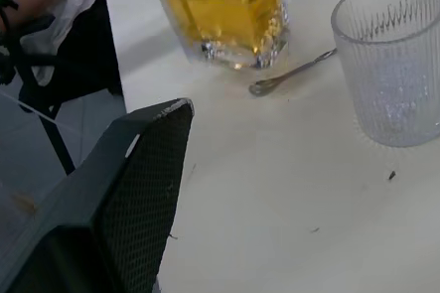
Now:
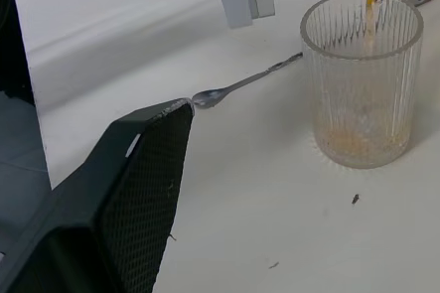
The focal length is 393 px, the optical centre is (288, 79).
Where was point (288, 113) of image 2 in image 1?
[335, 98]
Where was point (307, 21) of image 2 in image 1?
[338, 13]
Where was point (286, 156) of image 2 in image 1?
[331, 136]
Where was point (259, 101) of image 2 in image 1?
[309, 88]
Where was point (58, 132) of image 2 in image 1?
hidden
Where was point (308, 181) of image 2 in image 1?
[350, 158]
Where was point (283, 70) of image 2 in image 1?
[332, 58]
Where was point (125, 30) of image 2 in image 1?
hidden
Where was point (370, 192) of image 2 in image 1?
[408, 168]
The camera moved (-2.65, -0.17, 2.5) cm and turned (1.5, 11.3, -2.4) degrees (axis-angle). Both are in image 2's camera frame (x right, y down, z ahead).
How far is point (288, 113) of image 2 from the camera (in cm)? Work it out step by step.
In image 1: (335, 98)
Lens distortion: small
Without the rotation = (335, 98) rotated by (-1.5, -11.3, 2.4) degrees = (256, 109)
Parallax in x = 256 - 288 = -32 px
Pixels from centre = 256 - 288 = -32 px
Depth = (focal length × move right - pixels from centre × move ahead) / parallax = (393 × (-2.65) - (-32) × 2.5) / (-32) = (-1041.45 - (-80)) / (-32) = -961.45 / (-32) = 30.0 cm
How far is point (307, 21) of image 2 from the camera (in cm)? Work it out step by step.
In image 1: (338, 13)
Lens distortion: small
Without the rotation = (338, 13) rotated by (-1.5, -11.3, 2.4) degrees = (263, 24)
Parallax in x = 263 - 307 = -44 px
Pixels from centre = 263 - 288 = -25 px
Depth = (focal length × move right - pixels from centre × move ahead) / parallax = (393 × (-2.65) - (-25) × 2.5) / (-44) = (-1041.45 - (-62.5)) / (-44) = -978.95 / (-44) = 22.2 cm
